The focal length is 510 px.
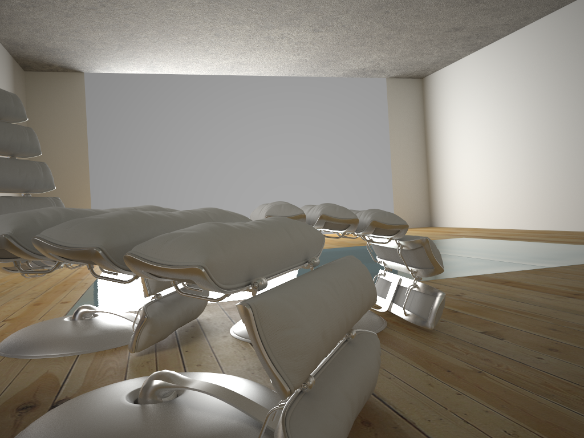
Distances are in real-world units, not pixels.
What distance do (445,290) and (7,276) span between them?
11.4 ft

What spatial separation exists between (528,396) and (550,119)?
217 inches

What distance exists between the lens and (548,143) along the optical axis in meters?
5.81

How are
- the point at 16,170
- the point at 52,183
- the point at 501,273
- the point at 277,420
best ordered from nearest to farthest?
the point at 277,420
the point at 16,170
the point at 52,183
the point at 501,273

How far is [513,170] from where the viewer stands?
639cm

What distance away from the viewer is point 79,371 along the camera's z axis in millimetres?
1384

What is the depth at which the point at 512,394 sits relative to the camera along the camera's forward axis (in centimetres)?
105

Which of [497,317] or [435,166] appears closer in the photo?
[497,317]

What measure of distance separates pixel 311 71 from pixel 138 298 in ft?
18.4

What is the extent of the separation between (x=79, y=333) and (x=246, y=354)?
1.94 feet

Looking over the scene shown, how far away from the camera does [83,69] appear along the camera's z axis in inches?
268

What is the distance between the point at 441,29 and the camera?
603 centimetres

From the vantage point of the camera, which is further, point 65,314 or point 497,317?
point 65,314

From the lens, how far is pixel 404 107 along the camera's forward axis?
826 centimetres

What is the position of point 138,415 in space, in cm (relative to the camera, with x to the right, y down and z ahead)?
(-27, 37, 89)

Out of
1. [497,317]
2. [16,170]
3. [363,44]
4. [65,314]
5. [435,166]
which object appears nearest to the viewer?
[497,317]

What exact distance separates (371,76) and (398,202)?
2.06 meters

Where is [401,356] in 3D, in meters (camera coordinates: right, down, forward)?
(0.29, 0.41, 1.35)

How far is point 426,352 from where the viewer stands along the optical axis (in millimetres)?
1376

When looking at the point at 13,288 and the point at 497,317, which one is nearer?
the point at 497,317

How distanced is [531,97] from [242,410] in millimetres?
6144

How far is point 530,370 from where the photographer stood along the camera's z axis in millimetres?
1187

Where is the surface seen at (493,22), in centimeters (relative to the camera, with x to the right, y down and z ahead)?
(234, -211, 588)
